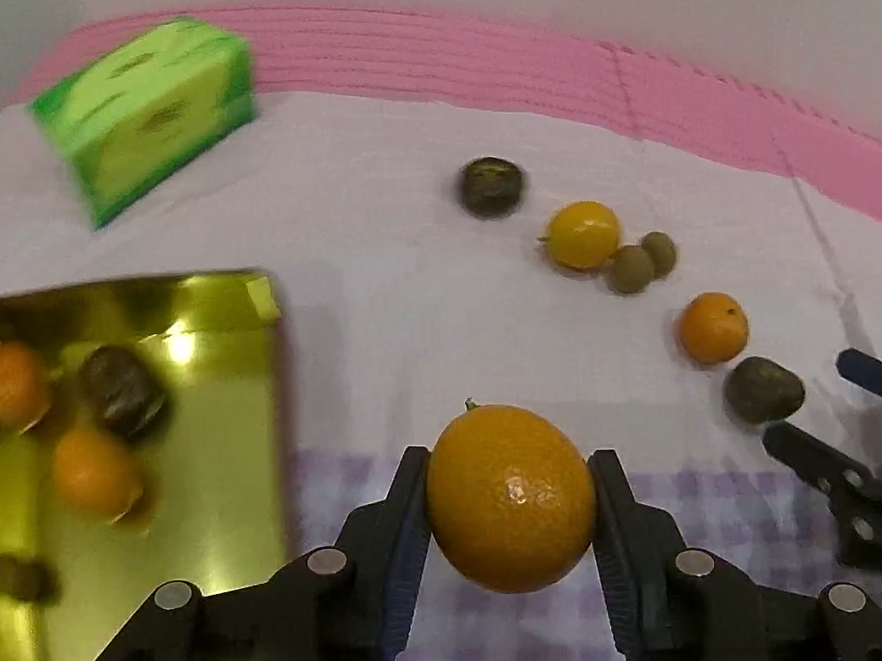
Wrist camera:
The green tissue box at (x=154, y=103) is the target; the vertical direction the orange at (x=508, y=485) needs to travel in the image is up.
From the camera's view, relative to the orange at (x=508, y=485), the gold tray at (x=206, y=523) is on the left.
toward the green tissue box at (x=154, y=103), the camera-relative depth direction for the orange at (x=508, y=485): farther
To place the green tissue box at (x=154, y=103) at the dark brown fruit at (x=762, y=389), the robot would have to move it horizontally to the right in the image.
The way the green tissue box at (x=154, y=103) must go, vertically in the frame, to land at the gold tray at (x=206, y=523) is down.
